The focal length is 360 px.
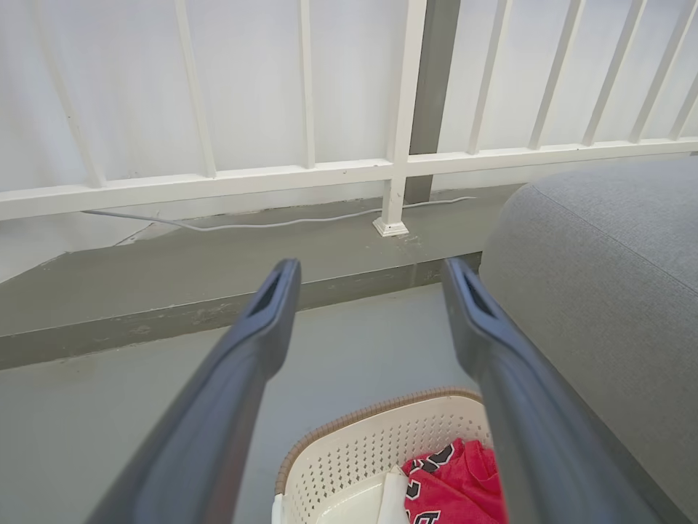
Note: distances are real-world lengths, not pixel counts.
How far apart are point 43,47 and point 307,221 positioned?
569 mm

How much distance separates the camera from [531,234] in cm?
53.3

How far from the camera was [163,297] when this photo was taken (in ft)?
2.181

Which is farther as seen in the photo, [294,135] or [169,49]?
[294,135]

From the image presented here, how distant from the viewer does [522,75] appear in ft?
3.102

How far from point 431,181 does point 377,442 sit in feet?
2.514

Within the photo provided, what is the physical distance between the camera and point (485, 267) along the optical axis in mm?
650

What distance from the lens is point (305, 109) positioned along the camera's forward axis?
650 millimetres

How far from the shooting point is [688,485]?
1.174 feet

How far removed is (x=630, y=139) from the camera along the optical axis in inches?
38.68

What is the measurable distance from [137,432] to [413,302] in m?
0.543

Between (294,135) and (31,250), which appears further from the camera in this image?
(294,135)

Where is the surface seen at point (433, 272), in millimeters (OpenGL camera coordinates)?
(192, -24, -800)

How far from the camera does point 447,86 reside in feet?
2.955

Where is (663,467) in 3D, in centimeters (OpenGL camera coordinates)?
(35.8, -23.5, -38.4)

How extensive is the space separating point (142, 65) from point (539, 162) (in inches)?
36.87

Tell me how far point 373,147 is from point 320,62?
262 millimetres

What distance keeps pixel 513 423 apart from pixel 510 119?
1147mm

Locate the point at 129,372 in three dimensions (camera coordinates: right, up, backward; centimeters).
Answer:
(-37.6, -18.9, -61.7)

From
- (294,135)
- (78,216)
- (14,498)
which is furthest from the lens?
(294,135)

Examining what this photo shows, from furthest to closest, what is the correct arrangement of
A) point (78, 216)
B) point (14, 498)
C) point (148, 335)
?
point (78, 216), point (148, 335), point (14, 498)

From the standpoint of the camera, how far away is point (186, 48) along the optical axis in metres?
0.534

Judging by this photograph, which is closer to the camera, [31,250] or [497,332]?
[497,332]
